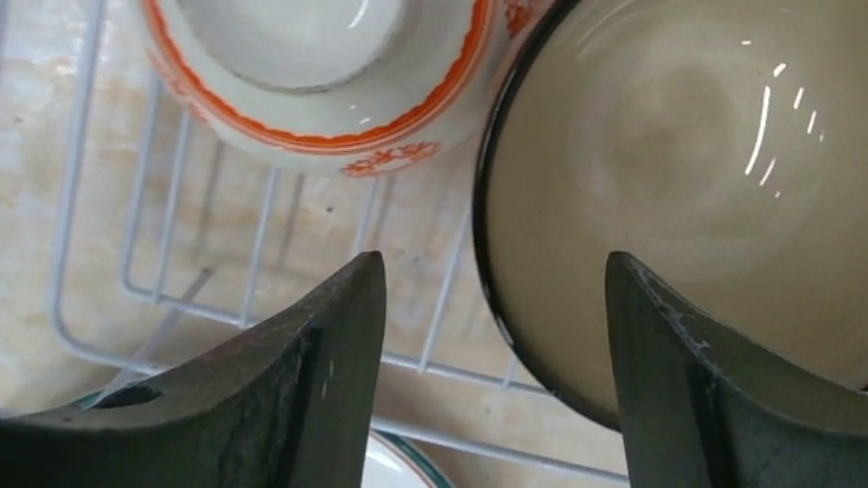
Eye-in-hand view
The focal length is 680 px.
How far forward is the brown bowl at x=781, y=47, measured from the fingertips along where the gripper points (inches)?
2 inches.

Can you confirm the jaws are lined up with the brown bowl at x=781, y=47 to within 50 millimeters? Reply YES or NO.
NO.

